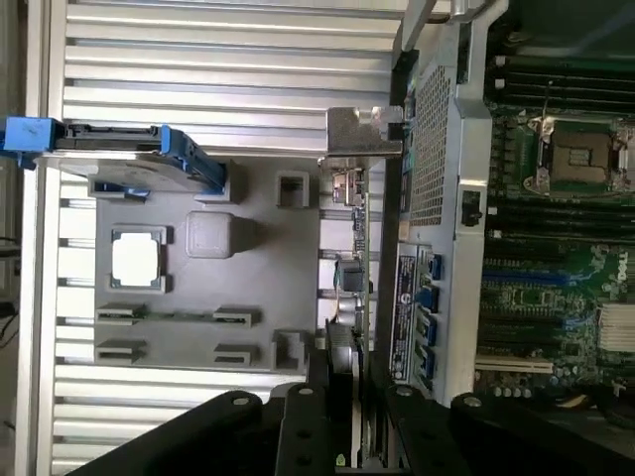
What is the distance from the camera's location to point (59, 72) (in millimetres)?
384

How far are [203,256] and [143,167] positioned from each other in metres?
0.075

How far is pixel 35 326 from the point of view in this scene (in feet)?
1.272

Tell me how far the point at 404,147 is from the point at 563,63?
0.544 feet

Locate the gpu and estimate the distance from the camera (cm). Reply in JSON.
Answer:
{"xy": [354, 279], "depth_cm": 14.8}

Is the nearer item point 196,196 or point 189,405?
point 196,196

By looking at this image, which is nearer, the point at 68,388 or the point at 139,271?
the point at 139,271

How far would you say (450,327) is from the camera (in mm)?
215

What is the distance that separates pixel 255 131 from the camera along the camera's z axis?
385mm

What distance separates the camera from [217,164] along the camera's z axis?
318 millimetres

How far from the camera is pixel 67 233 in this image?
15.16 inches

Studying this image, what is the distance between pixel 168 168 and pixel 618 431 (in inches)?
16.09

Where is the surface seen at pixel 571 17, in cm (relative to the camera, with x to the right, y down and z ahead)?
(20.0, -17.7, 30.3)

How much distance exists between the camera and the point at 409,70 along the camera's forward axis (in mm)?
355

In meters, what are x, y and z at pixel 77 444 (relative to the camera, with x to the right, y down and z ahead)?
(-0.242, 0.205, 0.390)

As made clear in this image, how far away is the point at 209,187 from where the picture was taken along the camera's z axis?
0.339 m

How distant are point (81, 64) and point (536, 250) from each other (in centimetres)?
47.8

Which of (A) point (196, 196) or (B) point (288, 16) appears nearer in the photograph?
(A) point (196, 196)
